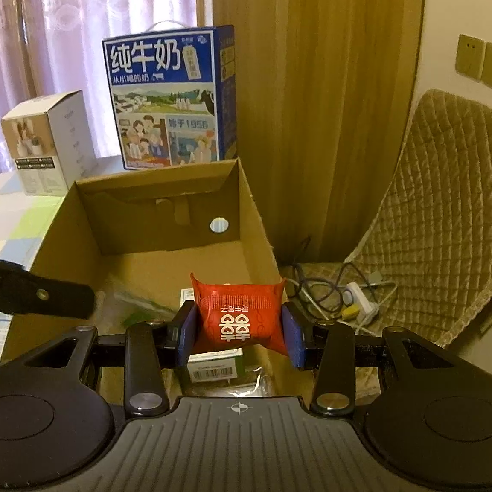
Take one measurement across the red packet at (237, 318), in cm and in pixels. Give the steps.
Real size ≈ 2.8 cm
Endpoints: (237, 347), (239, 284)
Apparent size = √((239 − 237)² + (347 − 284)²) = 63 px
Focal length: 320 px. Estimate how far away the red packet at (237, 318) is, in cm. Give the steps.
Depth = focal length × real size / apparent size = 320 × 2.8 / 63 = 14.2 cm
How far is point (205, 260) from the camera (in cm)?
42.9
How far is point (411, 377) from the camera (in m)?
0.062
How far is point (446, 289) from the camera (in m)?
0.534
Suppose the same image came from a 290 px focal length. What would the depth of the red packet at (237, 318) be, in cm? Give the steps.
Depth = focal length × real size / apparent size = 290 × 2.8 / 63 = 12.9 cm
